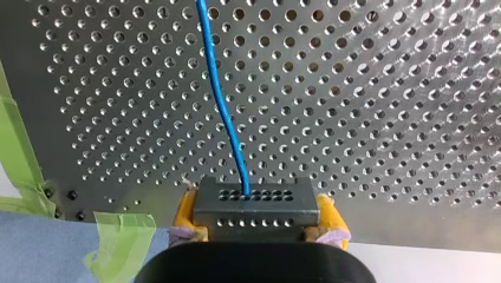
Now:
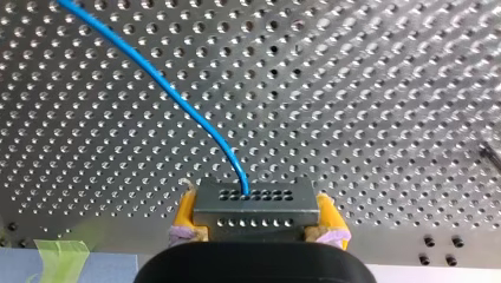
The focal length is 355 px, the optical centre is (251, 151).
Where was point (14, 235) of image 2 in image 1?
[72, 205]
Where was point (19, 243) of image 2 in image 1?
[77, 215]
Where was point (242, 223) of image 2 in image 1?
moved
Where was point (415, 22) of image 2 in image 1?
out of view
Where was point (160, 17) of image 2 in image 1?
out of view
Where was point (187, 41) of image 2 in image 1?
out of view
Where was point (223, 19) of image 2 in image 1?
out of view
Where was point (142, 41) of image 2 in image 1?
out of view
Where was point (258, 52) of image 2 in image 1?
out of view
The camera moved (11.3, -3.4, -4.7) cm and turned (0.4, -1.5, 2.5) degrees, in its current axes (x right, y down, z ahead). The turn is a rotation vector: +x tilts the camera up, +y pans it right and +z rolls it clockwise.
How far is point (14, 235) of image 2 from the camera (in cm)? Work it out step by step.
Same point in image 1: (72, 205)
Lens distortion: small
Corrected for the turn = (72, 205) rotated by (-0.4, 1.5, -2.5) degrees = (86, 214)
Parallax in x = 86 - 14 = 72 px
Pixels from centre = 86 - 251 = -165 px
Depth = (focal length · move right - pixels from centre · move ahead) / parallax = (355 · 11.3 - (-165) · (-4.7)) / 72 = (4011.5 - 775.5) / 72 = 3236 / 72 = 44.9 cm
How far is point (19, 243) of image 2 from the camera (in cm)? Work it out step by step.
Same point in image 1: (77, 215)
Lens distortion: small
Corrected for the turn = (77, 215) rotated by (-0.4, 1.5, -2.5) degrees = (91, 224)
Parallax in x = 91 - 19 = 72 px
Pixels from centre = 91 - 251 = -160 px
Depth = (focal length · move right - pixels from centre · move ahead) / parallax = (355 · 11.3 - (-160) · (-4.7)) / 72 = (4011.5 - 752) / 72 = 3259.5 / 72 = 45.3 cm
